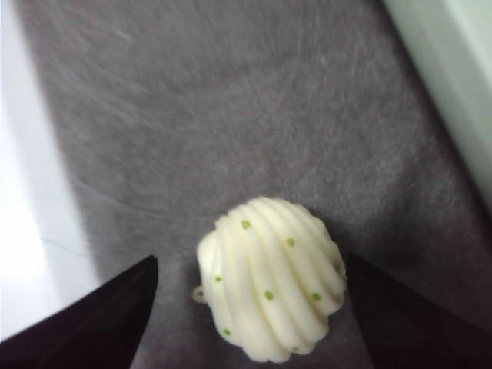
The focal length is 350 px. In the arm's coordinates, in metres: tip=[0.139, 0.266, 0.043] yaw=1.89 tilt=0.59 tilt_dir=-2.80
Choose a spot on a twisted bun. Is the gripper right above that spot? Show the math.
Twisted bun: pixel (269, 288)
Going straight down, the gripper lands at: (254, 266)
Gap right in the picture ≈ 0.004 m
Gap up in the picture ≈ -0.007 m
Picture right, in the arm's axes = (cos(yaw), sin(yaw)) = (cos(1.89), sin(1.89)) = (-0.314, 0.949)
Picture up, in the arm's axes = (-sin(yaw), cos(yaw)) = (-0.949, -0.314)
Move = gap right × picture right + gap up × picture up = 0.004 × (-0.314, 0.949) + (-0.007) × (-0.949, -0.314) = (0.005, 0.006) m
New position = tip + move = (0.139, 0.266) + (0.005, 0.006) = (0.144, 0.272) m
Length of the move = √(0.005² + 0.006²) = 0.008 m
Lined up (within 0.02 m)? 0.008 < 0.02, so yes
